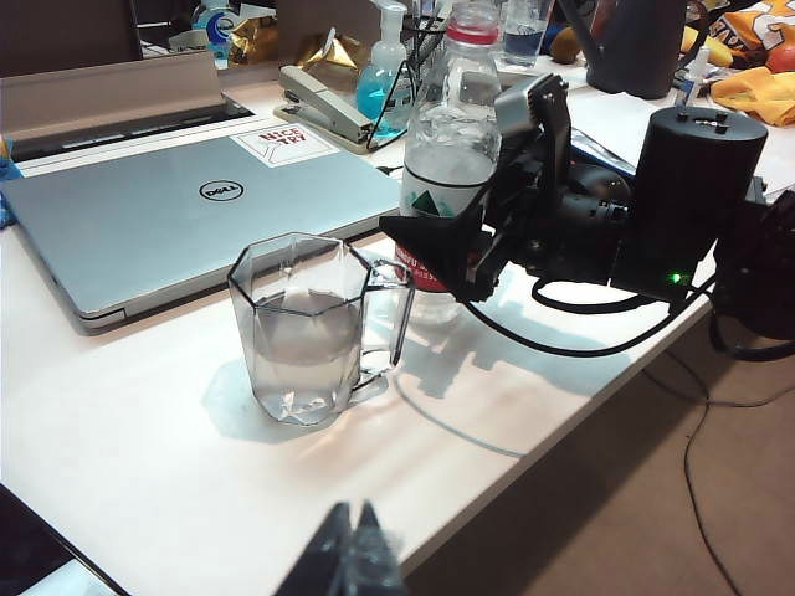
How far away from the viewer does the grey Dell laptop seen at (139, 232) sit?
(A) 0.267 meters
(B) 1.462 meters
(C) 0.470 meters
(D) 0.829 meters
(C) 0.470 meters
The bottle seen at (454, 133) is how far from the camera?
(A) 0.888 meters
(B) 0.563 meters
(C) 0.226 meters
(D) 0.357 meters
(D) 0.357 meters
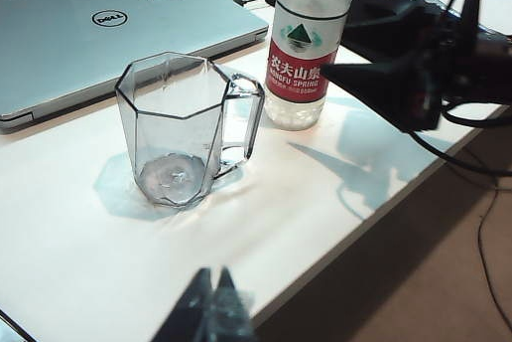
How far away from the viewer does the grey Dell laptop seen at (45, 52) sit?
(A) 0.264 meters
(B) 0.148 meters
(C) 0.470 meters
(C) 0.470 meters
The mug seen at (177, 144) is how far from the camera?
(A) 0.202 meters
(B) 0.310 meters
(B) 0.310 meters
